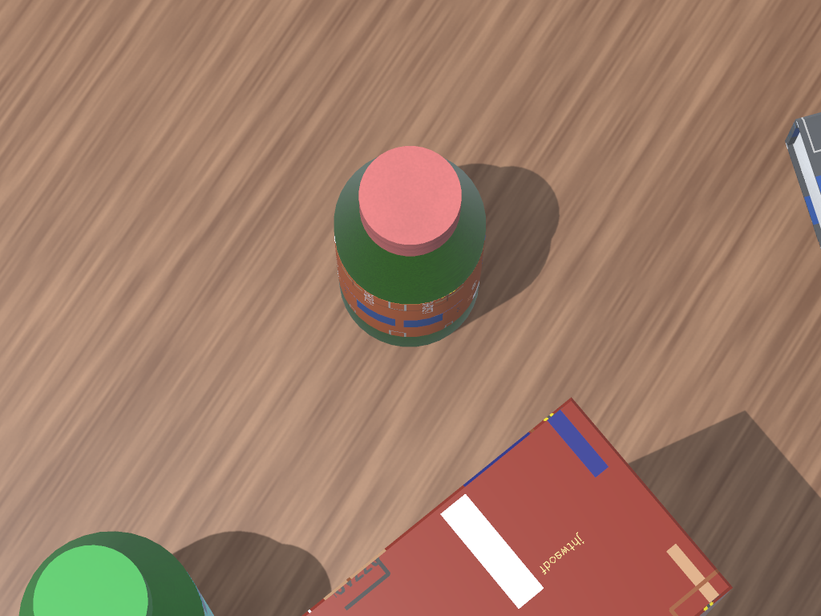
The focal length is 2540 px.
[request] camera to pixel (634, 62) longer than camera to pixel (646, 566)? (Y/N)
[reply] Y
[request] What depth does the camera see the bottle at pixel (409, 246) at? Give it in millimeters. Number only.
[reply] 739
[request] Please tell me the depth of pixel (297, 234) as seen from the camera. Give it in millimeters. Number only.
[reply] 840
[request] Tell me how far into the scene pixel (394, 482) sits, measured from the camera. Give it in millimeters. Number only.
[reply] 821
[request] What's the depth to pixel (17, 58)? Give it in millimeters. Number only.
[reply] 854
